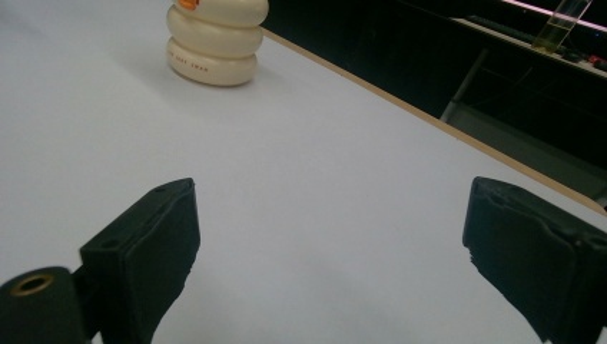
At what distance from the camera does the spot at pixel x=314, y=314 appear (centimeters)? 16.5 centimeters.
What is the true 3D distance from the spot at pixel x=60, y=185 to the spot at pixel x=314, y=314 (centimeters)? 16.7 centimeters.
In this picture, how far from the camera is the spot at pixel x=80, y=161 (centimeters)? 20.5 centimeters.
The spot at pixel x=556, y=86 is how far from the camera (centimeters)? 136.0 centimeters.
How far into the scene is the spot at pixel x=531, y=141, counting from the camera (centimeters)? 147.7 centimeters.
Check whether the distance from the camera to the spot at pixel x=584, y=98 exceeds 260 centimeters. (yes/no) No.
